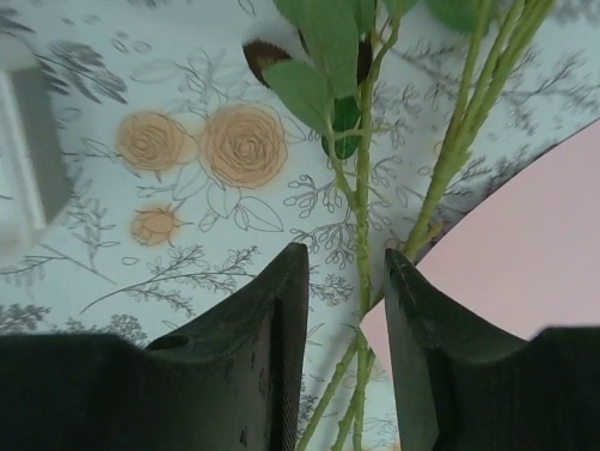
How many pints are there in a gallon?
Eight pints

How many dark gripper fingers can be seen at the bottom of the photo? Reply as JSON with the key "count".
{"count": 2}

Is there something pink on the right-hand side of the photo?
Yes, a flat pink object with a curved edge is on the right.

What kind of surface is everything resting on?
Everything rests on a pale surface printed with flowers and leafy sprigs.

Fingertips to the green stems near column 363, row 209: how far? Give it in meters. Reply in plain English.
That's about 0.073 m.

Side of the white block near column 11, row 148 with respect to the end effector: left or right? Reply in plain English.
Left for the white block near column 11, row 148.

